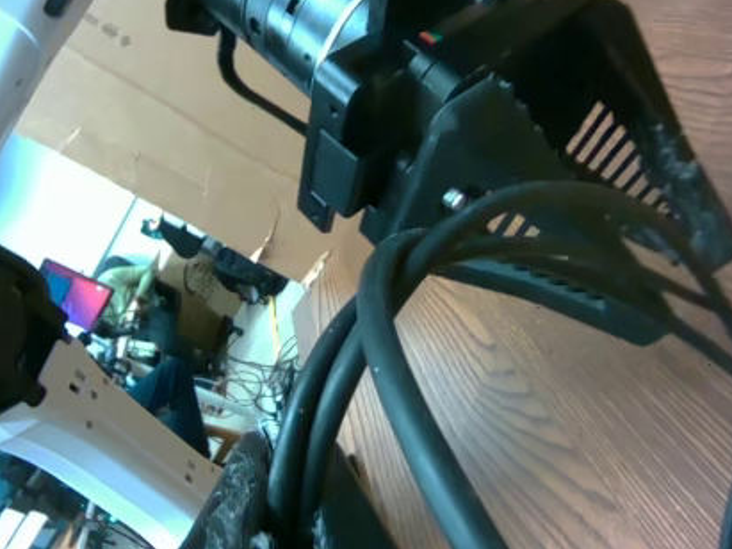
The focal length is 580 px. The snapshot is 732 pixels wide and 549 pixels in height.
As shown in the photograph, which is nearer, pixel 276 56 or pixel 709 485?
pixel 276 56

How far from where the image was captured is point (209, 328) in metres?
3.487

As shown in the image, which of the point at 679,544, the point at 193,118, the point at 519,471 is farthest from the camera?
the point at 193,118

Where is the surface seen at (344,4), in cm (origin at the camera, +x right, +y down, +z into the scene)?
(-0.6, -7.9, 16.5)

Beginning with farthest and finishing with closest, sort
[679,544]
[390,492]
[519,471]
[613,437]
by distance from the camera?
[390,492]
[519,471]
[613,437]
[679,544]

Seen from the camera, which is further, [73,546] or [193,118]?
[73,546]

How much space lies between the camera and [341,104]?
13.8cm

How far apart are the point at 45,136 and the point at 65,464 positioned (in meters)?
0.628

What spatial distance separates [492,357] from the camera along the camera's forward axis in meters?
0.526

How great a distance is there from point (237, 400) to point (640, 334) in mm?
3394

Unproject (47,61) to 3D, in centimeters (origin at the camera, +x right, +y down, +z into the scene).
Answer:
(-12.4, -8.3, 21.0)

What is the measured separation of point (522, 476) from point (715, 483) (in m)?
0.133

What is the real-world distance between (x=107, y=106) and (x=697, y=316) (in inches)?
29.99

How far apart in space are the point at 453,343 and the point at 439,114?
1.515 ft

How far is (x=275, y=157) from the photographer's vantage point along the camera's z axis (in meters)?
0.883

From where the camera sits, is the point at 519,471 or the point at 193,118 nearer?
the point at 519,471

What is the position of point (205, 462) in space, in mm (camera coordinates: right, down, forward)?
(-115, 133, 406)

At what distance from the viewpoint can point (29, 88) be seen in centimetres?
21.3

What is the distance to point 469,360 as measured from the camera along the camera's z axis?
1.806ft

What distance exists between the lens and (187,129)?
83.6cm

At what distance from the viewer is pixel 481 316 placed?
56.4 cm

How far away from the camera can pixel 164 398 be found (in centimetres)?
204.9

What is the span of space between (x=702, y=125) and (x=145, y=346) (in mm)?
3052
